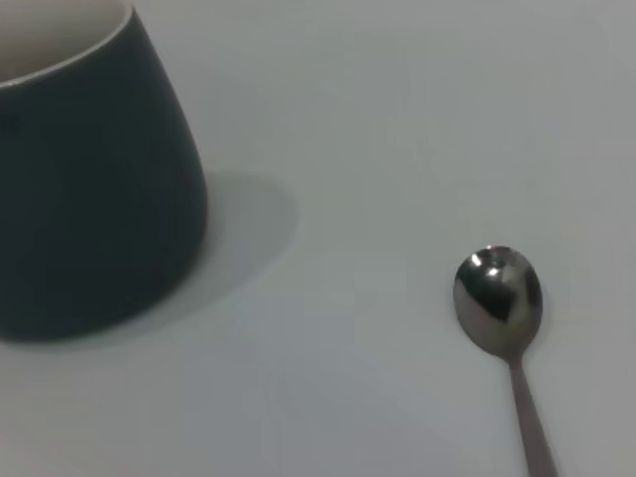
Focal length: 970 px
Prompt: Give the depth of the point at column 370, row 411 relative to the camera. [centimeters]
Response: 26.4 centimeters

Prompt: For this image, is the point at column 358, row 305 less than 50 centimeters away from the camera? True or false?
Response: True

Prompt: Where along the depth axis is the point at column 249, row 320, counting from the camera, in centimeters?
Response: 30.4 centimeters

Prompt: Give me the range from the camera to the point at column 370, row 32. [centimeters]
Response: 46.3 centimeters

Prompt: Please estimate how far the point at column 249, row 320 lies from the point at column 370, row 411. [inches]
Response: 2.3 inches

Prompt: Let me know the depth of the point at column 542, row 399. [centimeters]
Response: 25.7 centimeters

